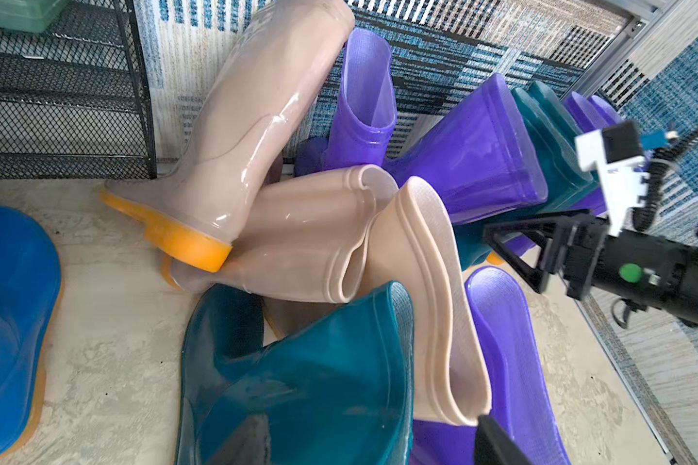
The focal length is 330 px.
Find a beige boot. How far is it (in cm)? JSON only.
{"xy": [192, 206], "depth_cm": 29.6}
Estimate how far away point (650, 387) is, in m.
0.672
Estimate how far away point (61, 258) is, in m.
0.384
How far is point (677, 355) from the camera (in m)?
0.627
